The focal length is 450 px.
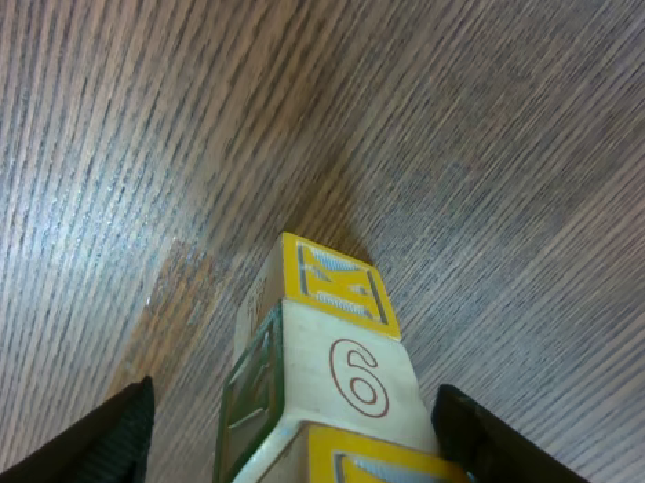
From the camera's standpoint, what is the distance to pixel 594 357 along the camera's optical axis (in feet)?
0.51

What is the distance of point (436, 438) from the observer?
0.08m

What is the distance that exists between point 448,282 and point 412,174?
3.7cm

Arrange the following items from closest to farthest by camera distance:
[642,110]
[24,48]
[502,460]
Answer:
[502,460], [24,48], [642,110]

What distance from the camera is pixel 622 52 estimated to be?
0.10 m

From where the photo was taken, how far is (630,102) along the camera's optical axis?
10.9 centimetres

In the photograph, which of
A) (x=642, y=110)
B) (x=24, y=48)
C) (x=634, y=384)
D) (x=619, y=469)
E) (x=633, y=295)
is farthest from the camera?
(x=619, y=469)

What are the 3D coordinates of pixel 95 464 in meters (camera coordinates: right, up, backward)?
(-0.035, -0.034, -0.066)

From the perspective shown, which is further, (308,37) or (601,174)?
(601,174)

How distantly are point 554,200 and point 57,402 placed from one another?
16.6cm

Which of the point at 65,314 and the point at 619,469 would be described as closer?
the point at 65,314

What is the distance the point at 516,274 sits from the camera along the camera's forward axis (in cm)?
13.3

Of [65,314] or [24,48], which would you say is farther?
[65,314]

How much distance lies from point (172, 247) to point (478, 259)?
0.09 meters

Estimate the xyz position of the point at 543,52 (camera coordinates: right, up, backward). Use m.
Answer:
(0.049, 0.042, -0.101)

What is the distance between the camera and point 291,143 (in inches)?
4.18

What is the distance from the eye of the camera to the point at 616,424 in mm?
177

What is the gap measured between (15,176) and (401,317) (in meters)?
0.11

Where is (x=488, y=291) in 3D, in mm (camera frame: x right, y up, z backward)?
(49, -15, -136)

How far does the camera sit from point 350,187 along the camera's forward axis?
0.11 meters

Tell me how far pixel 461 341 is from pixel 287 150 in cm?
8.5

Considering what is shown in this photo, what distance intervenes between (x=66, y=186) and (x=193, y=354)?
0.06m

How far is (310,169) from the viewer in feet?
0.36
